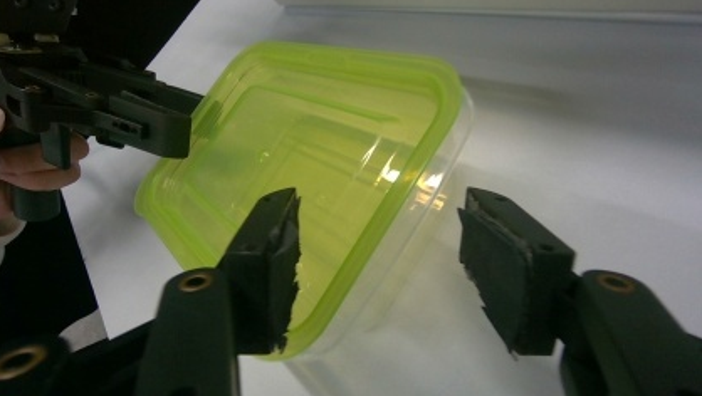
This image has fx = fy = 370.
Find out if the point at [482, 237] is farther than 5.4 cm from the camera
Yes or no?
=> yes
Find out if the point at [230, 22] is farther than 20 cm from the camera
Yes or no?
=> yes
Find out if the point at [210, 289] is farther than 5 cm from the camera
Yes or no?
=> yes
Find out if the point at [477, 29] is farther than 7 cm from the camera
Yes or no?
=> yes
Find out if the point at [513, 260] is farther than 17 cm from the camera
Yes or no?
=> no
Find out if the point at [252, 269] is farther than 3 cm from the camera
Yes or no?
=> yes
